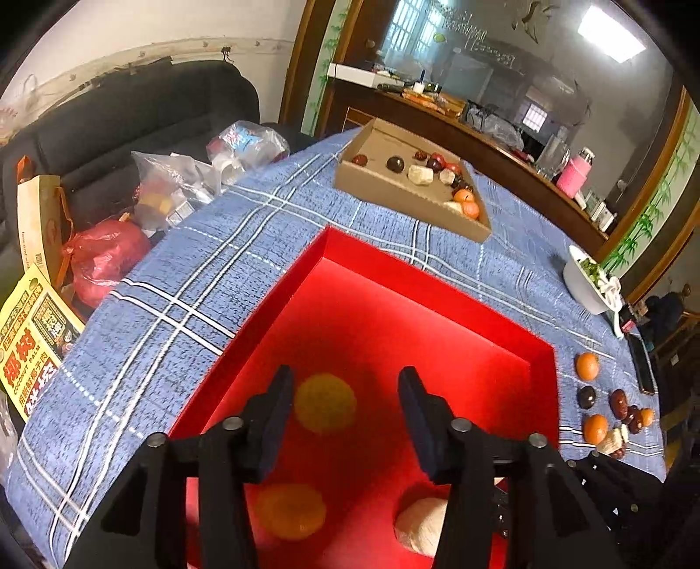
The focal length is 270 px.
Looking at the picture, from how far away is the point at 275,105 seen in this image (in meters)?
1.159

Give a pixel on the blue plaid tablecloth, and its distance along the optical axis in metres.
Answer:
(174,280), 0.162 metres

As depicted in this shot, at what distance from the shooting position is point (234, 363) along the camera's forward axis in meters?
0.137

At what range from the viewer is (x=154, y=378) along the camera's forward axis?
12.1 centimetres

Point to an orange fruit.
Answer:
(289, 510)

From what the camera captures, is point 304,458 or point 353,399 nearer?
point 304,458

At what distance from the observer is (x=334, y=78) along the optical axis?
78.4cm

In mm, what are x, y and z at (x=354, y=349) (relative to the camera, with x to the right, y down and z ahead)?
(6, 32, 179)

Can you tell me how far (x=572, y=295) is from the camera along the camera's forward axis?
341mm

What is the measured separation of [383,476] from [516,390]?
145 mm

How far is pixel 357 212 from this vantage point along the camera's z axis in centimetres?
28.3

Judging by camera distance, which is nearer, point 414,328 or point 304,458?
point 304,458

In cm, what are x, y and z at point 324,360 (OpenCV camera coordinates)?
(-1.4, 3.8, 16.9)

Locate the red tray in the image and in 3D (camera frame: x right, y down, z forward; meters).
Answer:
(430, 291), at (0.068, -0.008, 0.208)

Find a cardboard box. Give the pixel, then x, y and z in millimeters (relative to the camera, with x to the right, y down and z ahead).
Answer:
(411,205), at (76, -111, 289)

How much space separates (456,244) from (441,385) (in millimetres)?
180

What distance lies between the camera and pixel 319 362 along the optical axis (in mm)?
167

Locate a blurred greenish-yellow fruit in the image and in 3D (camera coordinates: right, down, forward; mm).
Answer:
[324,402], at (-12, 59, 149)

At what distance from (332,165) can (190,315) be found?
26.7 centimetres

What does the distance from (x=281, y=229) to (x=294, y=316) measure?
9.1 centimetres

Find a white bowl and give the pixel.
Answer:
(586, 291)

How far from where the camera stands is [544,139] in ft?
2.114

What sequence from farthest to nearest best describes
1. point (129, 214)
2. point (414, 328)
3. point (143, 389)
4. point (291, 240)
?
point (129, 214)
point (291, 240)
point (414, 328)
point (143, 389)
